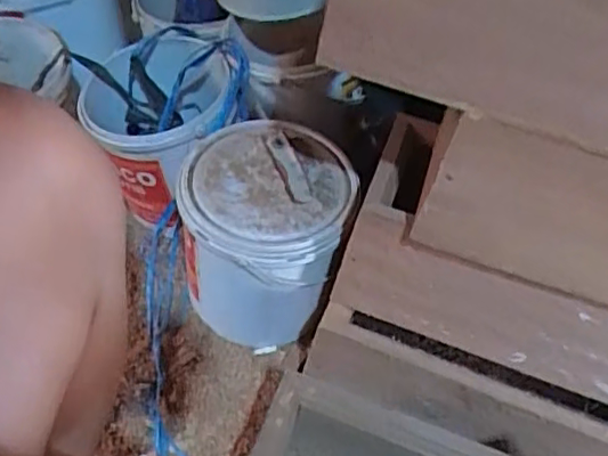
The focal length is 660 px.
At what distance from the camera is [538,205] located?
449 mm

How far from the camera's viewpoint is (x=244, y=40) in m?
0.698

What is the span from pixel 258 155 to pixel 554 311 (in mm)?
291

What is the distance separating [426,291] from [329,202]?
0.390 ft

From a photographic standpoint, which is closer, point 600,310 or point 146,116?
point 600,310

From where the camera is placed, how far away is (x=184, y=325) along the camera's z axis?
71.4 centimetres

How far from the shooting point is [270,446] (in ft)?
1.755

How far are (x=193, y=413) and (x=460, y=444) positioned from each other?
0.272 m

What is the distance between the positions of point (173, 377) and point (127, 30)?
43.4 cm

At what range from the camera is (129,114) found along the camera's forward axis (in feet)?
2.588

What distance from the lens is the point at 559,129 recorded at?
40.9cm

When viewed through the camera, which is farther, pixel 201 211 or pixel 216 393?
pixel 216 393

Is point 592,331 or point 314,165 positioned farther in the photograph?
point 314,165

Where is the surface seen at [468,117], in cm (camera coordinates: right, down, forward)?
(10.2, -6.9, 41.7)

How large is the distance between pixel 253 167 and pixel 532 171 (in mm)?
272

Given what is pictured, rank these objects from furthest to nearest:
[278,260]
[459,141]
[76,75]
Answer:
[76,75] → [278,260] → [459,141]

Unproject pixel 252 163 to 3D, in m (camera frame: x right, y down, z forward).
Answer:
(-0.049, -0.061, 0.622)

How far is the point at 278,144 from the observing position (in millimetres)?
632

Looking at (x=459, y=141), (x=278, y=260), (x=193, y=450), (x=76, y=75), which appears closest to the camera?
(x=459, y=141)

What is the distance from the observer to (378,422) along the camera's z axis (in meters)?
0.554

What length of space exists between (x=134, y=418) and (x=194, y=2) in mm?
438

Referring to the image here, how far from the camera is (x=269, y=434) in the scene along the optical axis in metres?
0.538

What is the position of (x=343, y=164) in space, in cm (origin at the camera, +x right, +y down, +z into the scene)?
(3.8, -6.0, 62.9)
